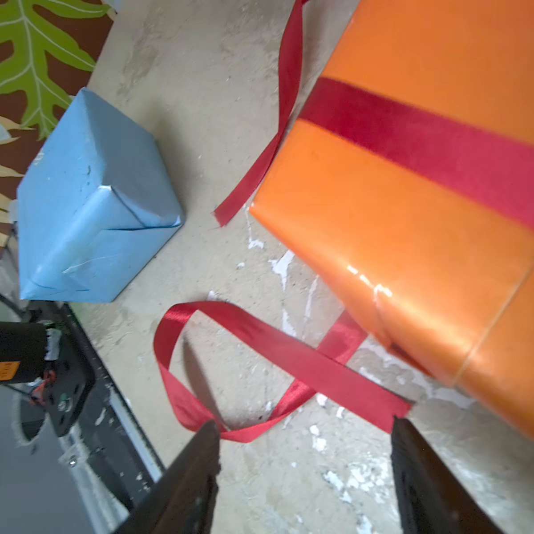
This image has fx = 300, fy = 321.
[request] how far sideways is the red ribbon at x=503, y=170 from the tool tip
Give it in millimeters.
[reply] Right: 57 mm.
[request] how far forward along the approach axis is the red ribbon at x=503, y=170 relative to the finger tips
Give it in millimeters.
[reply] 26 mm.
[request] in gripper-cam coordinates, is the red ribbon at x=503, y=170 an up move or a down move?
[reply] Up.
